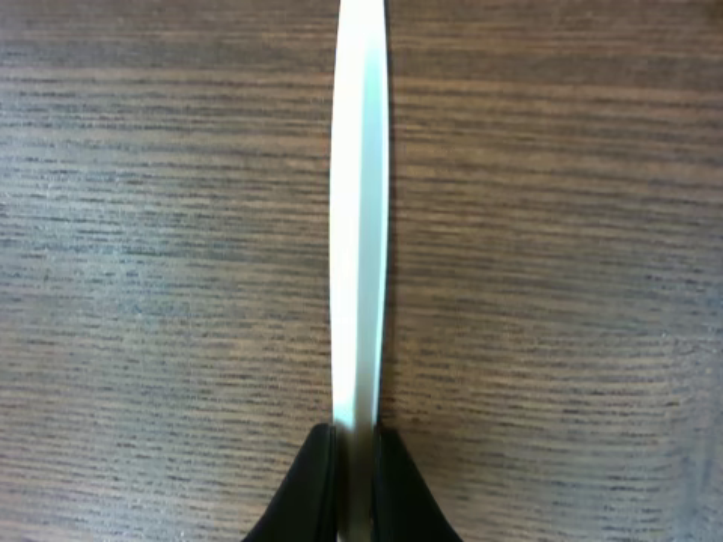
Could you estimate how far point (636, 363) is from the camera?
9.3cm

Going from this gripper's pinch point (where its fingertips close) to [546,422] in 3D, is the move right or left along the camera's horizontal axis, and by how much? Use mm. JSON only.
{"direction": "right", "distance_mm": 37}

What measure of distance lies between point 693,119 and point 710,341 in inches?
1.61

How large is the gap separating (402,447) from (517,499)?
0.033 meters

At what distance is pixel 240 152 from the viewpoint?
3.78 inches

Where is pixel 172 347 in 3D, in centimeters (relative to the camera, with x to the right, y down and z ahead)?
(-3.9, 1.6, 10.0)

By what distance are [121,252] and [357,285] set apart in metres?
0.049

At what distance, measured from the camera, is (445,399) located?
0.316 feet

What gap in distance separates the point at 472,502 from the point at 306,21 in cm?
9.9

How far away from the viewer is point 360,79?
0.304 feet

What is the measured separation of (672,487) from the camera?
0.307ft

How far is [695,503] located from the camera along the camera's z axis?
94 mm

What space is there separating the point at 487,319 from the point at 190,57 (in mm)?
78

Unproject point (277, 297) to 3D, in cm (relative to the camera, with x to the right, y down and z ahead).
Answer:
(-1.7, 0.5, 9.7)

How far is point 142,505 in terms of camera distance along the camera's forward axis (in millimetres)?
103

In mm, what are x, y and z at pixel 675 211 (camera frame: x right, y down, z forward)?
(58, -11, 90)

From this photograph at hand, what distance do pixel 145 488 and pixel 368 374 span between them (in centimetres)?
5.4

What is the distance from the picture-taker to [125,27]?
9.6 centimetres

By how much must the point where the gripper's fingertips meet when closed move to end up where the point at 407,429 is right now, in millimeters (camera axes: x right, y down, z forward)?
(11, -3, 2)

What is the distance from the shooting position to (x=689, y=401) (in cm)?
9.2

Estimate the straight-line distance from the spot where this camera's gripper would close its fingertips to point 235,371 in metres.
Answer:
0.028
